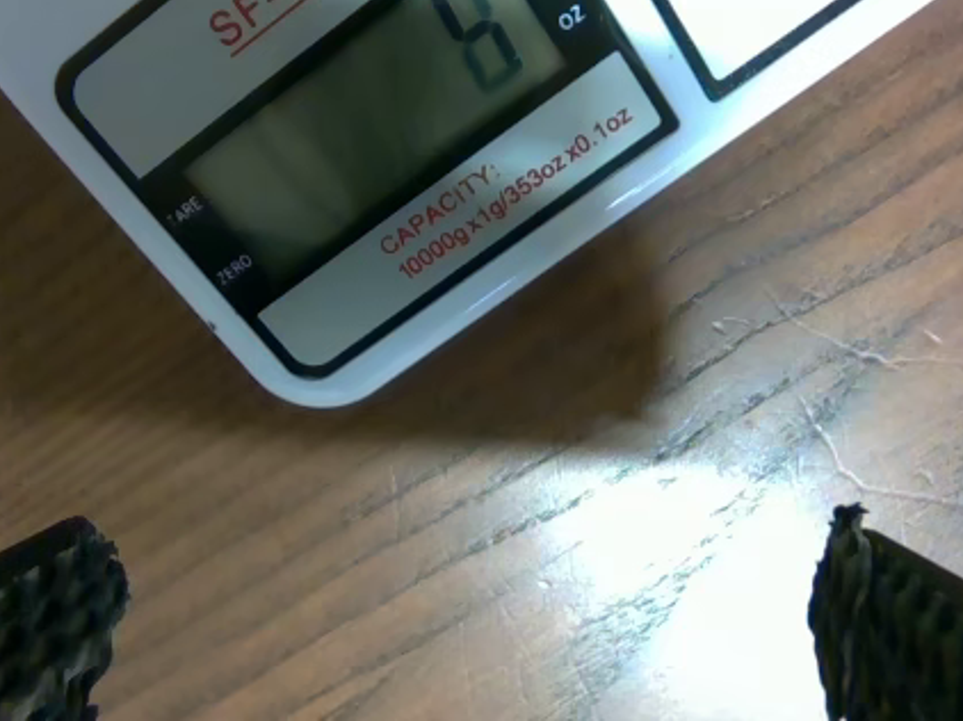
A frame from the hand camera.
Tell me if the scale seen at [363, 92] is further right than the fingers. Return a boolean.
false
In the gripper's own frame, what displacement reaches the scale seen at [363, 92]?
1.4 cm to the left; 5.4 cm up; 3.4 cm forward
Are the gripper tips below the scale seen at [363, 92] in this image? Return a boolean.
true
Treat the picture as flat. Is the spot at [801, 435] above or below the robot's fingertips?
above
